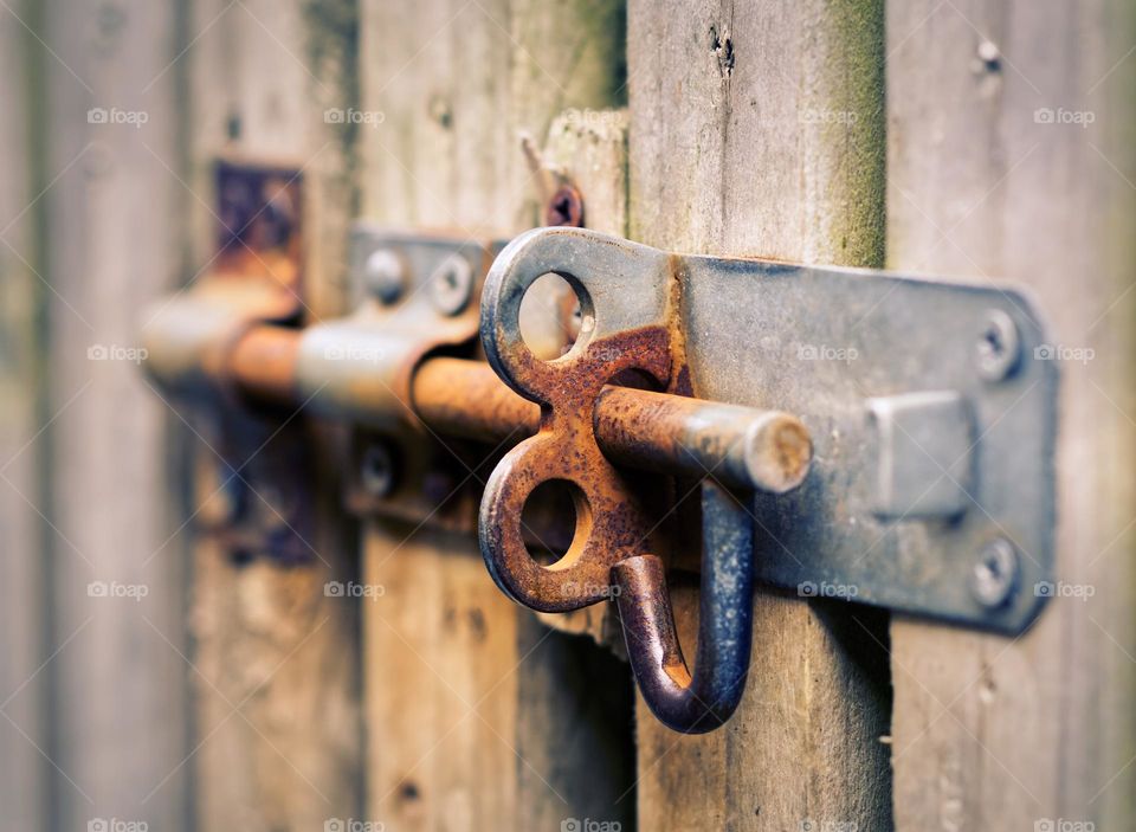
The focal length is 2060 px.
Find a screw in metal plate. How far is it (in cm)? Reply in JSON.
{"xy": [995, 574], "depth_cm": 28.7}
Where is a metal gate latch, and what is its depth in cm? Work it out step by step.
Position in the image: (862, 427)
Opposite edges: (516, 446), (1046, 470)
Apparent size = √((1046 - 516)² + (470 - 446)²) = 531 px
True size ≈ 7.8 cm
Distance = focal length · true size / apparent size = 2060 · 7.8 / 531 = 30.3 cm
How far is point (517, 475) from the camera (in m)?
0.315
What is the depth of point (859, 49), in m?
0.315
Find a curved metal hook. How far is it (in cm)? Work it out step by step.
Position in the image: (714, 624)
Opposite edges: (676, 728), (718, 484)
Apparent size = √((718 - 676)² + (728 - 484)²) = 248 px
True size ≈ 3.7 cm
Distance = focal length · true size / apparent size = 2060 · 3.7 / 248 = 30.7 cm
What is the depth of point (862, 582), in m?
0.303
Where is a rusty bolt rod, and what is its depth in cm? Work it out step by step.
Position in the image: (617, 416)
Opposite edges: (233, 359), (811, 458)
Apparent size = √((811 - 233)² + (458 - 359)²) = 586 px
True size ≈ 8.9 cm
Distance = focal length · true size / apparent size = 2060 · 8.9 / 586 = 31.3 cm
